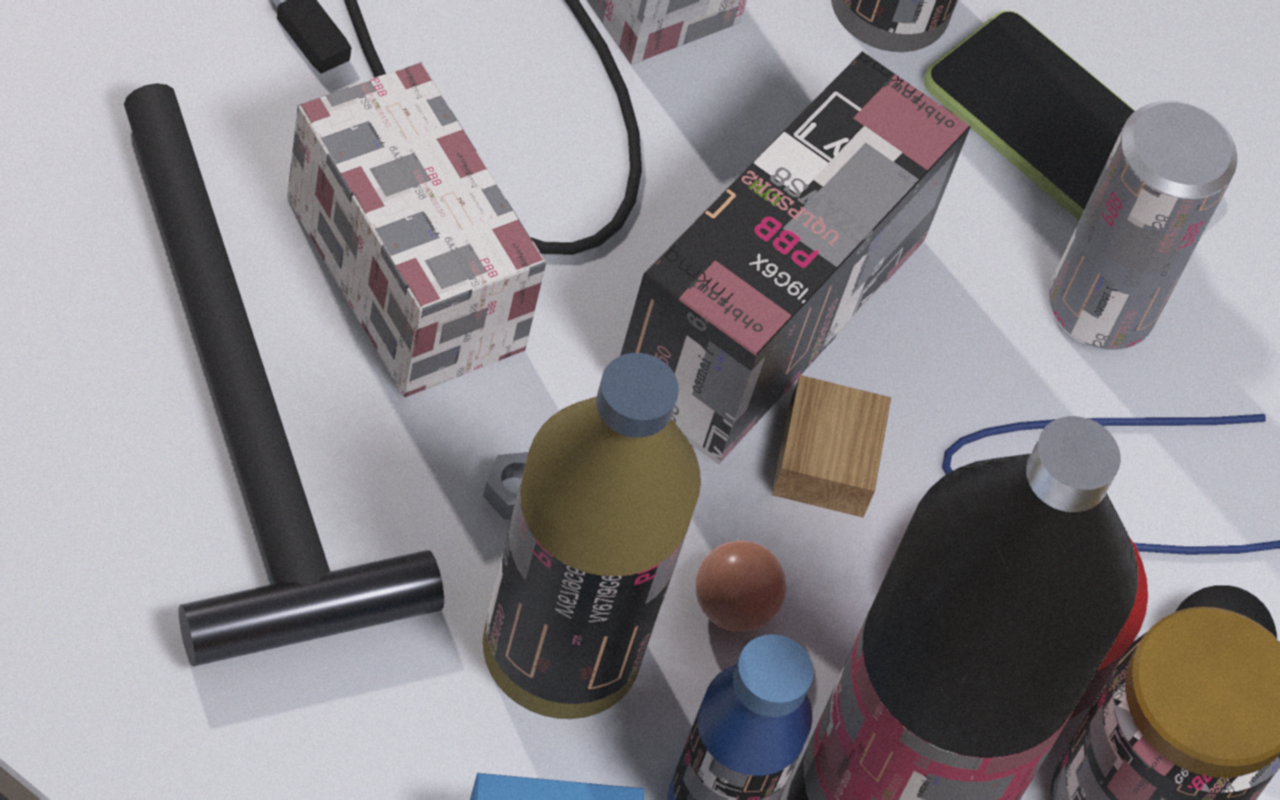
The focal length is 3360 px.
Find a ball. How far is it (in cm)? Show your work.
Pixel: (740, 586)
Edge pixels: (708, 554), (772, 617)
Apparent size = √((772 − 708)² + (617 − 554)²) = 90 px
True size ≈ 3.9 cm
Distance = focal length × true size ÷ apparent size = 3360 × 3.9 ÷ 90 = 145.6 cm
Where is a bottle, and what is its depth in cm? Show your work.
Pixel: (749, 726)
Edge pixels: (699, 707), (802, 747)
Apparent size = √((802 − 699)² + (747 − 707)²) = 110 px
True size ≈ 4.4 cm
Distance = focal length × true size ÷ apparent size = 3360 × 4.4 ÷ 110 = 134.4 cm
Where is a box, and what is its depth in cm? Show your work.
Pixel: (414, 228)
Edge pixels: (335, 92), (494, 362)
Apparent size = √((494 − 335)² + (362 − 92)²) = 313 px
True size ≈ 14.0 cm
Distance = focal length × true size ÷ apparent size = 3360 × 14.0 ÷ 313 = 150.3 cm
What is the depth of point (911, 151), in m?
1.51
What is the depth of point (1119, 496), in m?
1.54
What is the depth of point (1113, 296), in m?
1.54
